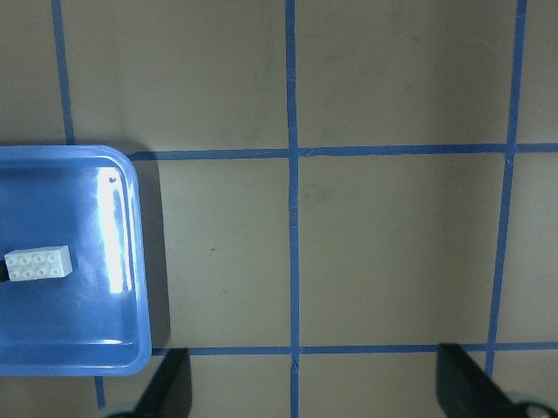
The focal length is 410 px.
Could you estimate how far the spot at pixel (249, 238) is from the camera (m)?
0.47 m
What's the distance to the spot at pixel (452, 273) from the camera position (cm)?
47 cm
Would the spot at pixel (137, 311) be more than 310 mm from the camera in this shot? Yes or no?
yes
